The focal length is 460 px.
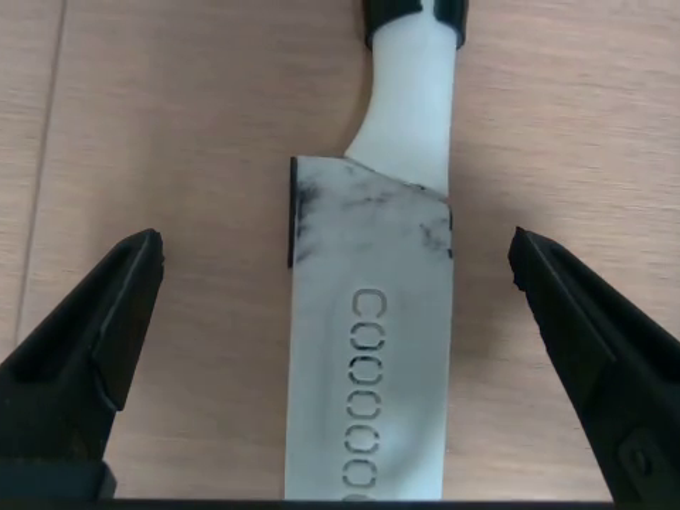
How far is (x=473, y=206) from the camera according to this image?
16.5 centimetres

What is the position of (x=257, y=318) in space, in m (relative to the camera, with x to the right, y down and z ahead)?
(-0.028, 0.021, 0.153)

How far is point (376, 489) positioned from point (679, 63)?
18.4 cm

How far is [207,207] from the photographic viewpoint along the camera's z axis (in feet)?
0.507

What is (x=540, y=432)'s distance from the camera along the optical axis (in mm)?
162

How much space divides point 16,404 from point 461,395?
5.13 inches

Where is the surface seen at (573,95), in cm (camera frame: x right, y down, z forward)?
(8.4, -5.8, 17.4)

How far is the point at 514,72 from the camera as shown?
172mm

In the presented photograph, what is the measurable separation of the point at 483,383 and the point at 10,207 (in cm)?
16.9

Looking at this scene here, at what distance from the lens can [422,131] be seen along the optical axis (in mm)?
148

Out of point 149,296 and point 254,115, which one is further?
point 254,115

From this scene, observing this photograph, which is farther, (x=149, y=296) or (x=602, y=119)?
(x=602, y=119)

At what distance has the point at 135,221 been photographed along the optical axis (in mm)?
151

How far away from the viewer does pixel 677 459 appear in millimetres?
78

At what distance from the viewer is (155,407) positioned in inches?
5.78

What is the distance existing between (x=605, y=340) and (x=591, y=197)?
0.091 m

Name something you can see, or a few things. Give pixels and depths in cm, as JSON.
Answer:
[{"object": "white blade", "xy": [371, 370], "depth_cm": 13.8}]

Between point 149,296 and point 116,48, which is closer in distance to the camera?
point 149,296
